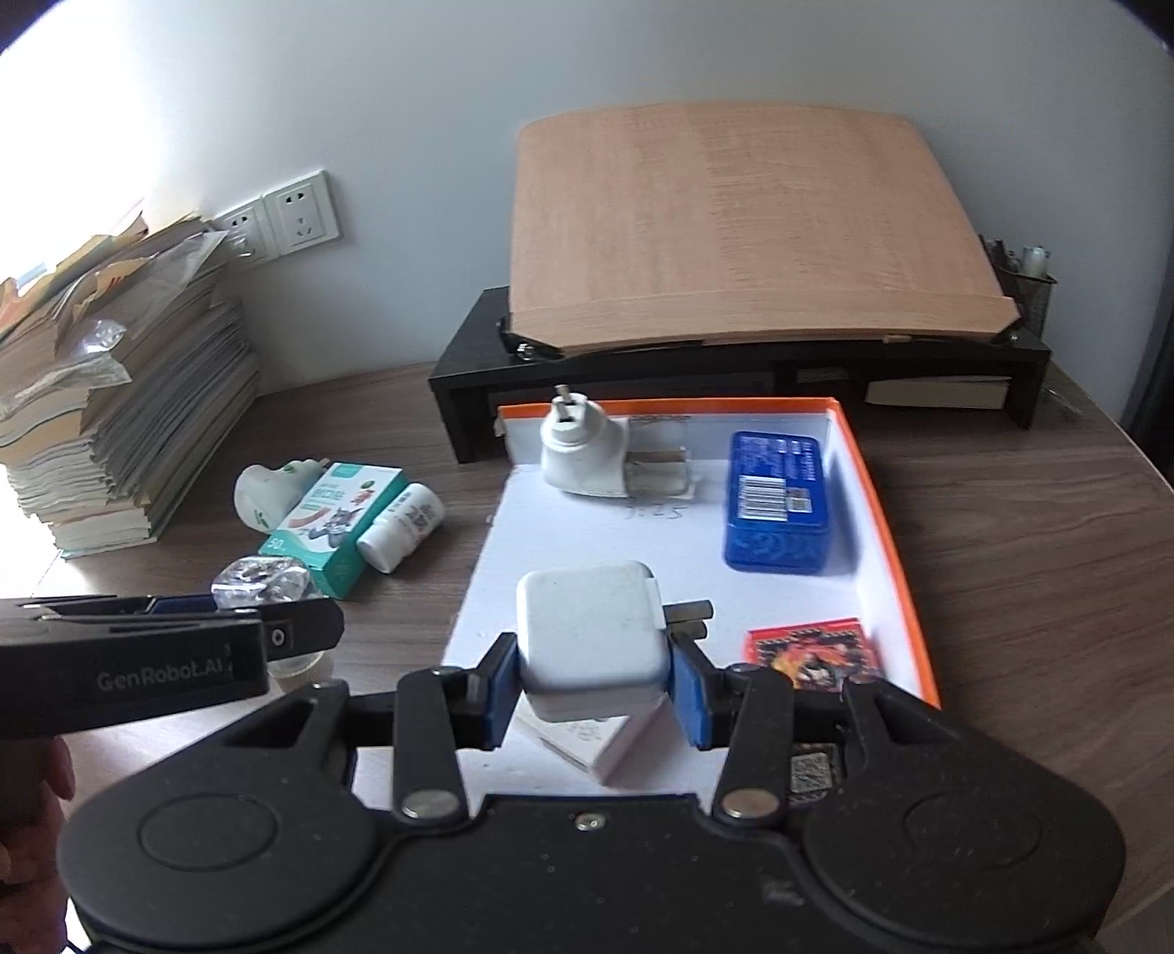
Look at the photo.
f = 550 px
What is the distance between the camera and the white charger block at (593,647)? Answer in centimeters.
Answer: Around 12.8 cm.
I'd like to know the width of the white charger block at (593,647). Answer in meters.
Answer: Probably around 0.036 m.
